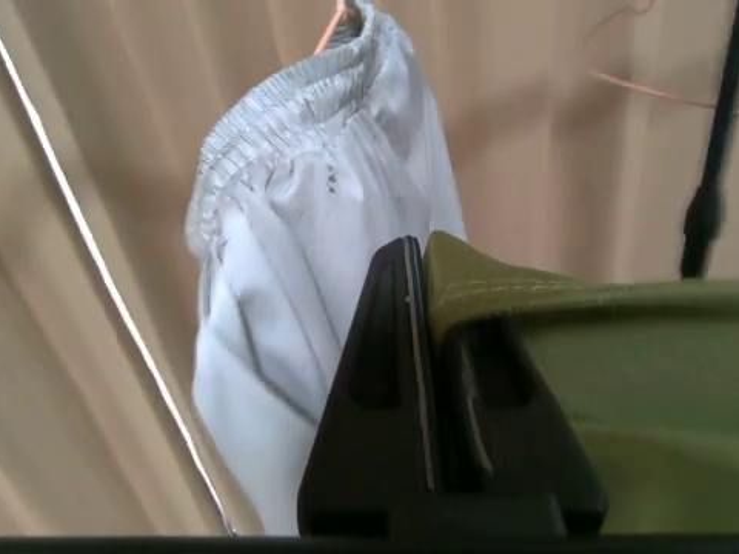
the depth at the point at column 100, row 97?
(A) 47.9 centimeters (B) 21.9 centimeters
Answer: (A) 47.9 centimeters
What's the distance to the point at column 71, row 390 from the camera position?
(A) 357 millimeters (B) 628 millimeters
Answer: (B) 628 millimeters
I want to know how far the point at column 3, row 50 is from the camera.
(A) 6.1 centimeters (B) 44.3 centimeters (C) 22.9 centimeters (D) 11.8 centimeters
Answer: (B) 44.3 centimeters
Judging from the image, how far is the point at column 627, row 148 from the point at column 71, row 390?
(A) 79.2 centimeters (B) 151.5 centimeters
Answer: (A) 79.2 centimeters
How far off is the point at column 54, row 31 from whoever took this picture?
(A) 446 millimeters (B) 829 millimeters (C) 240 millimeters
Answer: (A) 446 millimeters
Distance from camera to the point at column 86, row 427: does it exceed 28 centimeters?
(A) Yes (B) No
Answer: (A) Yes
